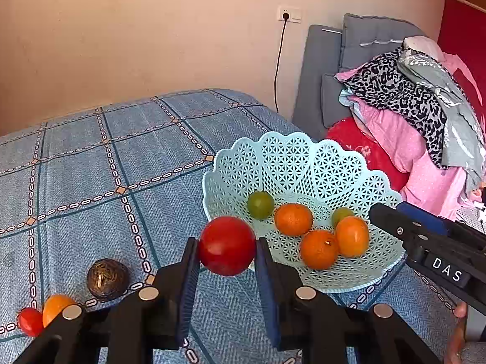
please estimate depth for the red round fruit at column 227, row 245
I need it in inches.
4.4 in
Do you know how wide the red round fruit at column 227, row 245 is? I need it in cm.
2.6 cm
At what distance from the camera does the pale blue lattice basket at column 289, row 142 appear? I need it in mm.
321 mm
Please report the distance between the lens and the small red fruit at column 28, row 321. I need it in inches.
5.7 in
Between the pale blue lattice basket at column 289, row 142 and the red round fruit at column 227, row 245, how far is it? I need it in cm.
24.0 cm
